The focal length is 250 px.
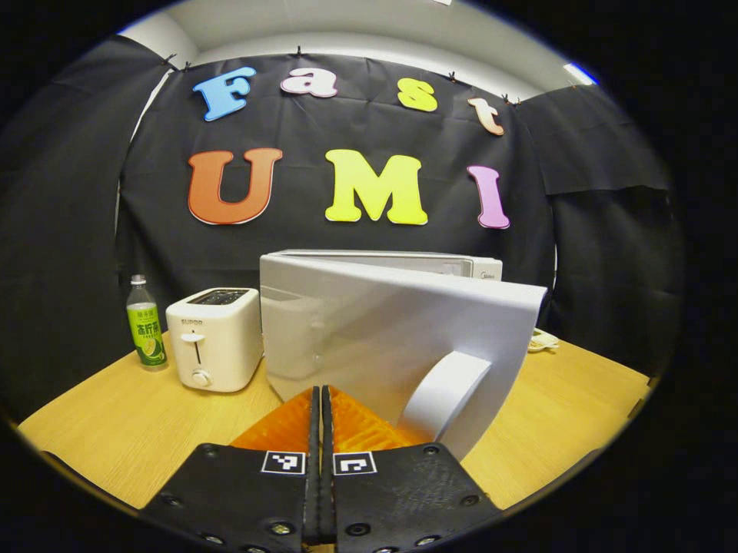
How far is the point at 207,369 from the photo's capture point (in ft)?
0.932

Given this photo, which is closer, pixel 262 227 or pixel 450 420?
pixel 450 420

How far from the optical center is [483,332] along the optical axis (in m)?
0.113

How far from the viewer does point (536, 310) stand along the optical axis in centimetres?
9.5

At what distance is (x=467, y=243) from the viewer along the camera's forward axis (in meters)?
0.829

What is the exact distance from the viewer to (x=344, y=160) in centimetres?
72.3

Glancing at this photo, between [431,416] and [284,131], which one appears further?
[284,131]

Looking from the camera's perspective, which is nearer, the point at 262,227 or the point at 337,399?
the point at 337,399

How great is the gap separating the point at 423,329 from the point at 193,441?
1.008 ft

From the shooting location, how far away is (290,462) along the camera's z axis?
58 millimetres

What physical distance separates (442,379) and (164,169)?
0.967m

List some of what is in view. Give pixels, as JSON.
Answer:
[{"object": "half-open door", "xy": [392, 338]}]

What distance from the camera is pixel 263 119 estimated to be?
24.87 inches

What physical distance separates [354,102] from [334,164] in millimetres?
350

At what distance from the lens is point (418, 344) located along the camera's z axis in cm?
13.9

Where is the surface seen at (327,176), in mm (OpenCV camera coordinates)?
(-122, -362, 713)

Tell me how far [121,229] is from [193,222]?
0.303 m

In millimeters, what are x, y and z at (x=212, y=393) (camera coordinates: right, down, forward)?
(-238, 214, 288)
